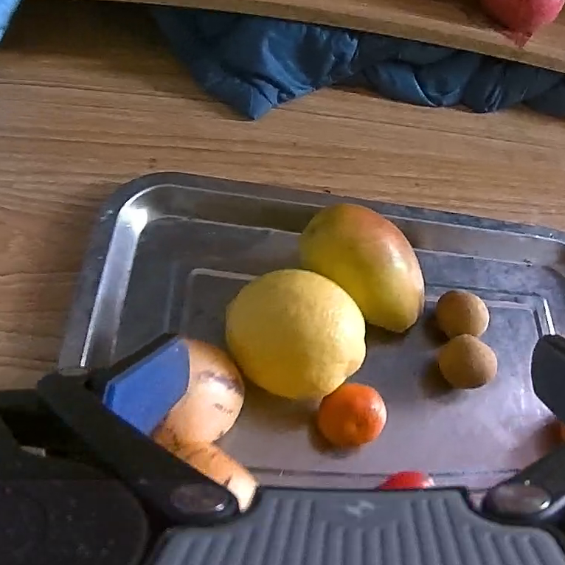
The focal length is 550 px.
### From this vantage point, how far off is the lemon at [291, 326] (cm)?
Estimated at 21.9 centimeters.

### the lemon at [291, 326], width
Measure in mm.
Looks like 59 millimeters.

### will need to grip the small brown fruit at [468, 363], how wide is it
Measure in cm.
Probably around 2.7 centimeters.

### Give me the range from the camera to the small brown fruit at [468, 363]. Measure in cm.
I'd say 26.1 centimeters.

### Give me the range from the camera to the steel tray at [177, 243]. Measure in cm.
28.3 centimeters, roughly.

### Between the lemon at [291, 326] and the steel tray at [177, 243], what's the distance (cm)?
Best guess: 10.0 centimeters.

